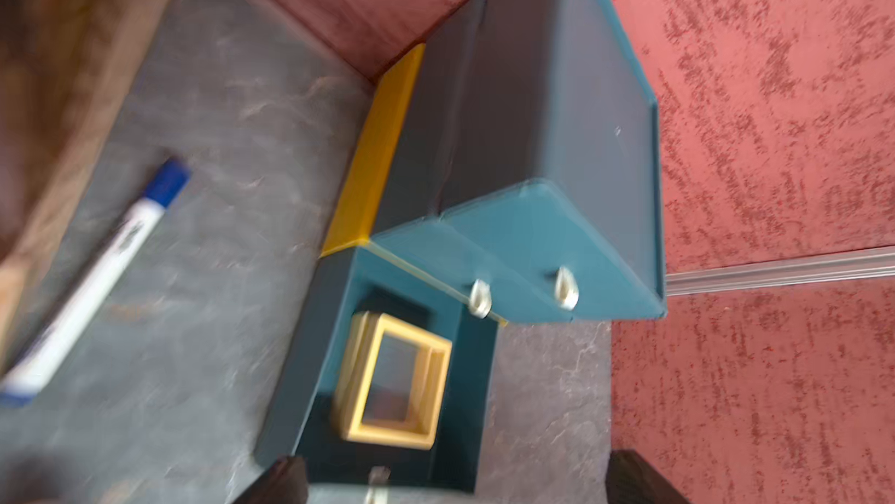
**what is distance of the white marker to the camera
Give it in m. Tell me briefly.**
Approximately 0.192 m.

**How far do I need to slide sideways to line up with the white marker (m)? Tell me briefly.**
That's 0.214 m left.

